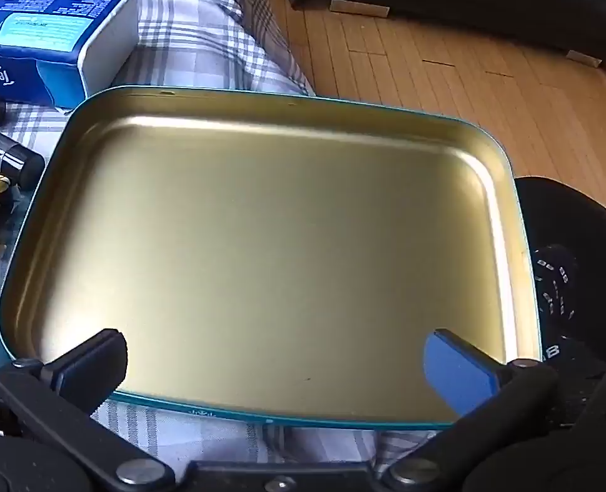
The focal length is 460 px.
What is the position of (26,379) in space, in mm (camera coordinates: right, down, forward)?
(-52, 26, 75)

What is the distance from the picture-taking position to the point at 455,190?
0.321 m

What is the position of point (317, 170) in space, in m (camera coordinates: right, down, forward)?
(0.010, -0.051, 0.315)

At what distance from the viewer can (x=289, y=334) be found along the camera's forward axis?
0.261 meters

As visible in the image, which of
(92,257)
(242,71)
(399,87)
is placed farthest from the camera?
(399,87)

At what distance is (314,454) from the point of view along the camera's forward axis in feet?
0.818

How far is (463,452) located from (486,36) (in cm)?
136.6

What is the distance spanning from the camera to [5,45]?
263 mm

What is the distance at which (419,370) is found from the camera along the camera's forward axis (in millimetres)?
260

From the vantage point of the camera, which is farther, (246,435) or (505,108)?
(505,108)

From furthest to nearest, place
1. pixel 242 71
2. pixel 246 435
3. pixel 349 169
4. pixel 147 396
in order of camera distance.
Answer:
pixel 242 71 > pixel 349 169 > pixel 246 435 > pixel 147 396

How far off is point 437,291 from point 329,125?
13.6 cm

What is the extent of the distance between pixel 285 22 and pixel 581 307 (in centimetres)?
92.2

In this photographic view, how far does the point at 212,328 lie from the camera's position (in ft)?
0.839

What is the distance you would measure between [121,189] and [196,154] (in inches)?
2.26

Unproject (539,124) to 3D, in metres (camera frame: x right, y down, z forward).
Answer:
(0.590, -0.293, 1.028)

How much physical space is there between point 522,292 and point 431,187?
0.099 metres

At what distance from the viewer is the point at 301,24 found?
104.0 centimetres

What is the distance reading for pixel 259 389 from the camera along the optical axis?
0.799 feet

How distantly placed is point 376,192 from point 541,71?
3.745ft

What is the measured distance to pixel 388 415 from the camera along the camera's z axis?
0.245 metres

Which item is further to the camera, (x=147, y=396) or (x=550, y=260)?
(x=550, y=260)

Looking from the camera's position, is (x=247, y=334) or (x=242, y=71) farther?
(x=242, y=71)
